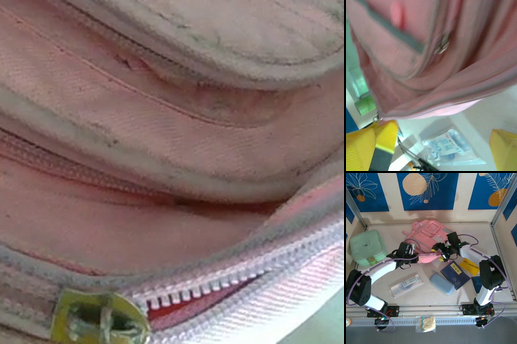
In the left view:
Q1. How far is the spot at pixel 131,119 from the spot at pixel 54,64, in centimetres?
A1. 2.3 cm.

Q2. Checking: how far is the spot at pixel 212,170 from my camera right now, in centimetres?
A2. 15.4 cm.

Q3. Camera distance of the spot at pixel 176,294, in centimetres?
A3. 11.4 cm.

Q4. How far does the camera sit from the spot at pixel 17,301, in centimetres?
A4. 10.4 cm.

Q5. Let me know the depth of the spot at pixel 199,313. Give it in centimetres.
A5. 12.1 cm.

